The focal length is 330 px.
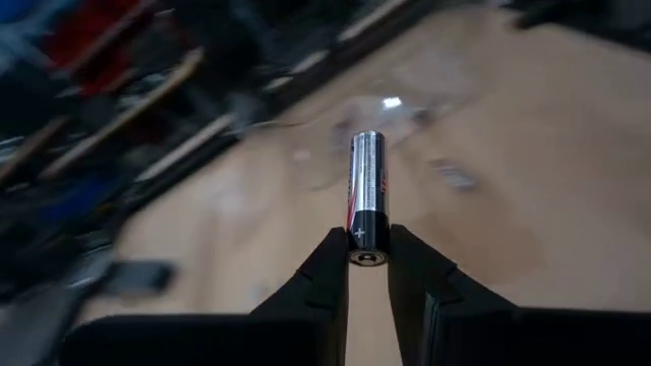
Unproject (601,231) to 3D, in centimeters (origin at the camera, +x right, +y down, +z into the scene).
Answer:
(16.0, 2.7, 19.1)

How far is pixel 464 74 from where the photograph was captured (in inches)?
14.26

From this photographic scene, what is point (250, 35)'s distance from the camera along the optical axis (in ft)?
1.708

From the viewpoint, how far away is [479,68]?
0.354m

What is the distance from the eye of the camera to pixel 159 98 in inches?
91.84

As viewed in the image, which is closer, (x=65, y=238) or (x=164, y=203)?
(x=164, y=203)

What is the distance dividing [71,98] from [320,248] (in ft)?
13.699

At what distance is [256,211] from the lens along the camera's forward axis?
41.5 cm

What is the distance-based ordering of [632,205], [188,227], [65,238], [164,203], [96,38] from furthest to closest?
[96,38], [65,238], [164,203], [188,227], [632,205]

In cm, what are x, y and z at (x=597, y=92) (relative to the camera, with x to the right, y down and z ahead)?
(21.1, -7.4, 25.5)

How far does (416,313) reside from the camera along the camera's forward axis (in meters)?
0.070

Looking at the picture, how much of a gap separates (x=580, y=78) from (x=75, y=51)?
3959 millimetres

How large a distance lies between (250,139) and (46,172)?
323.6 centimetres

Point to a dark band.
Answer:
(368,232)

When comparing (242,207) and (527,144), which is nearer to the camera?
(527,144)

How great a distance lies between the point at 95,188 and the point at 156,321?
328.7 centimetres

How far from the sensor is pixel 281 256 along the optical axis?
0.334m

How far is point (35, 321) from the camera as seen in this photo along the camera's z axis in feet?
9.027
